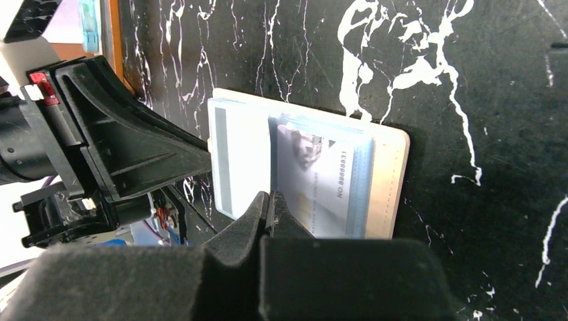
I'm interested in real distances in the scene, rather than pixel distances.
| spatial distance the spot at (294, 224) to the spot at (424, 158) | 63 millimeters |
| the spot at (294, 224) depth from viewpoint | 96 millimeters |
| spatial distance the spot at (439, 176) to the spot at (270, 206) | 69 millimeters |
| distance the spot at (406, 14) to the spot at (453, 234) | 89 millimeters |
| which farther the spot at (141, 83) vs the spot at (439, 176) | The spot at (141, 83) |
